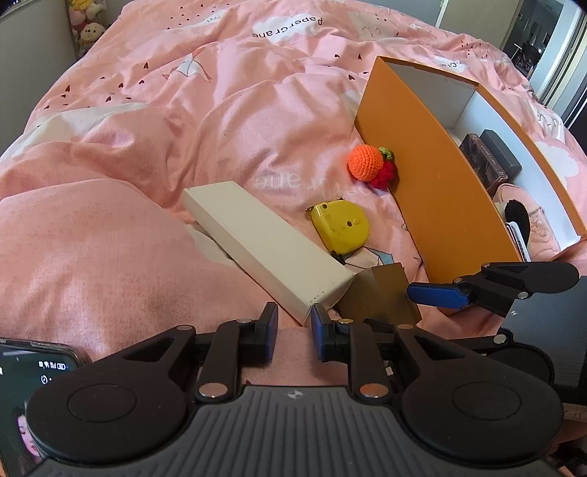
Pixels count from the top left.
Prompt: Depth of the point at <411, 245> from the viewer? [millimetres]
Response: 273 mm.

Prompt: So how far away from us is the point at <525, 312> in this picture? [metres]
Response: 0.105 m.

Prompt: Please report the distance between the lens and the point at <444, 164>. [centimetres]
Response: 21.0 cm.

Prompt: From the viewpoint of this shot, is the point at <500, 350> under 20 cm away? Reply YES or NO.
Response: YES.

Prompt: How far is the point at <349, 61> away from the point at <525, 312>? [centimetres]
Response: 53.1 cm.

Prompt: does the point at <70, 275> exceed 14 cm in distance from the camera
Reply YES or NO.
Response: NO.

